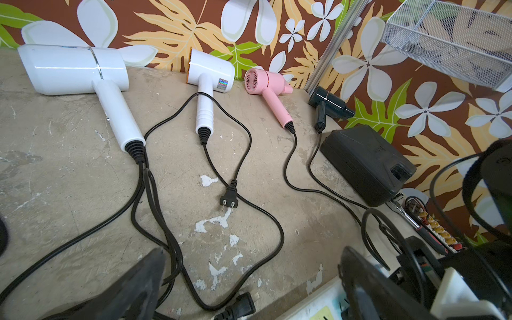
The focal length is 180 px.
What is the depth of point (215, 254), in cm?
23.1
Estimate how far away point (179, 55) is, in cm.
49.0
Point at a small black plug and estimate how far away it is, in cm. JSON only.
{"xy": [228, 199], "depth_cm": 26.9}
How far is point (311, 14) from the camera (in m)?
0.585
